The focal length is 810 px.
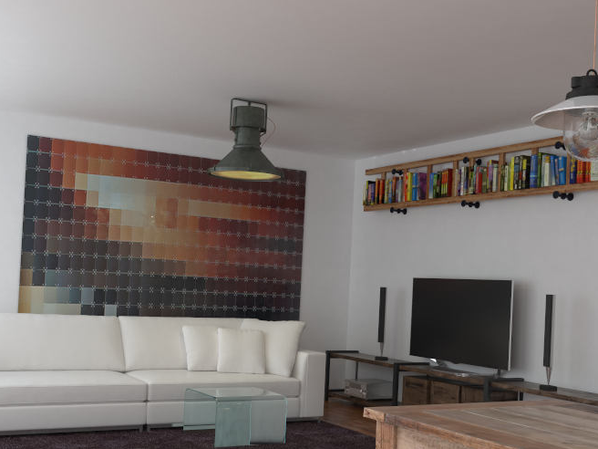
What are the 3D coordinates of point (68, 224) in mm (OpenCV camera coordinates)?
(-2014, -2, 7074)

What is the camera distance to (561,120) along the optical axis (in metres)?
2.83

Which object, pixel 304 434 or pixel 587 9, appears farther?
pixel 304 434

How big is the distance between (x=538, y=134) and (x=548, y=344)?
170 cm

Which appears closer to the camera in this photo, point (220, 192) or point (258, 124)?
point (258, 124)

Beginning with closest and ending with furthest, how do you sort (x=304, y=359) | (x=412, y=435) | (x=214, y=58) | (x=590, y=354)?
(x=412, y=435) → (x=214, y=58) → (x=590, y=354) → (x=304, y=359)

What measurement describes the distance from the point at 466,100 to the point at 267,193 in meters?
2.82

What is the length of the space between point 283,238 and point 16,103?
2863 mm

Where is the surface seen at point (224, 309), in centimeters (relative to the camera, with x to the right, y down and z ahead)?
(-72, 83, 779)

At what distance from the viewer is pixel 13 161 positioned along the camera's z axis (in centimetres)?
688

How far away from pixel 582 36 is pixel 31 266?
4.78 meters

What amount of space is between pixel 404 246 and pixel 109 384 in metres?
3.26

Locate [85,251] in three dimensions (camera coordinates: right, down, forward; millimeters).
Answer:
(-1890, 239, 7137)

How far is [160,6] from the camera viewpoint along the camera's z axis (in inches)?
161

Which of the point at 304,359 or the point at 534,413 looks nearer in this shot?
the point at 534,413

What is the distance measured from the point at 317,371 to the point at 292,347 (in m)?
0.29

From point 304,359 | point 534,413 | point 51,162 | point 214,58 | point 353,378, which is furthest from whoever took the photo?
point 353,378

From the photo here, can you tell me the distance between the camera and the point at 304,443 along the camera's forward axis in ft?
18.7

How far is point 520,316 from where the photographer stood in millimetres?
6409

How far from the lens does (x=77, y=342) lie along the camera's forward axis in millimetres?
6234

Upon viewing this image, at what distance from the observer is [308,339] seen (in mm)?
8268

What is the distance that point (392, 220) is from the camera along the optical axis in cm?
799

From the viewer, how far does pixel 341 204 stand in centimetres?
853
